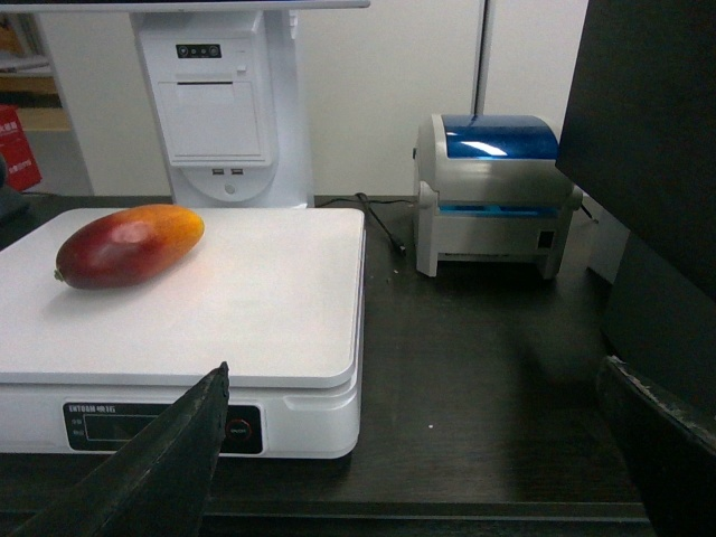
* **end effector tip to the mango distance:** 12.7 in
